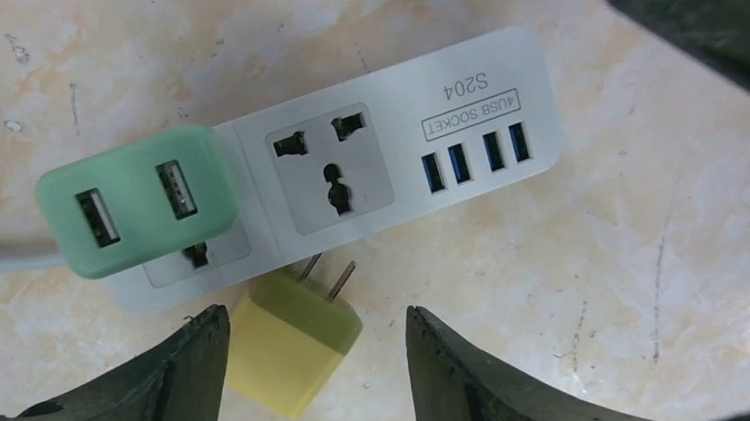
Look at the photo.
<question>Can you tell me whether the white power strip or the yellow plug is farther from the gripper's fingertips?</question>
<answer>the white power strip</answer>
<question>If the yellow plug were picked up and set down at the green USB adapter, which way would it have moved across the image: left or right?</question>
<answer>left</answer>
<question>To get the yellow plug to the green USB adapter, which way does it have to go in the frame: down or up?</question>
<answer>up</answer>
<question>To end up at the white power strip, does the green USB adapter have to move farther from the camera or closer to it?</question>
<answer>farther</answer>
